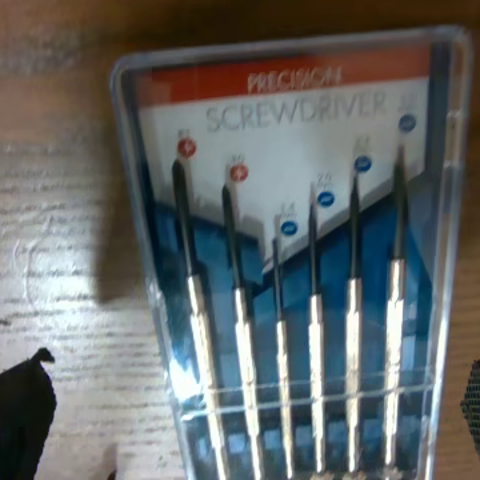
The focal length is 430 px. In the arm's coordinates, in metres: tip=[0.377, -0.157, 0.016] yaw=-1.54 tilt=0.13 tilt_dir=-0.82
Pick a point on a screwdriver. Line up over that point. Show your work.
Screwdriver: pixel (200, 326)
Going straight down, the gripper lands at: (245, 336)
Offset right in the image ≈ -0.012 m
Offset up in the image ≈ 0.003 m
Image right, in the arm's axes = (cos(yaw), sin(yaw)) = (cos(-1.54), sin(-1.54)) = (0.031, -1.000)
Image up, in the arm's axes = (-sin(yaw), cos(yaw)) = (1.000, 0.031)
Move = offset right × image right + offset up × image up = -0.012 × (0.031, -1.000) + 0.003 × (1.000, 0.031) = (0.003, 0.012) m
New position = tip + move = (0.377, -0.157) + (0.003, 0.012) = (0.380, -0.145) m
Length of the move = √(0.003² + 0.012²) = 0.012 m
Lined up before moving (within 0.02 m)? 0.012 < 0.02, so yes
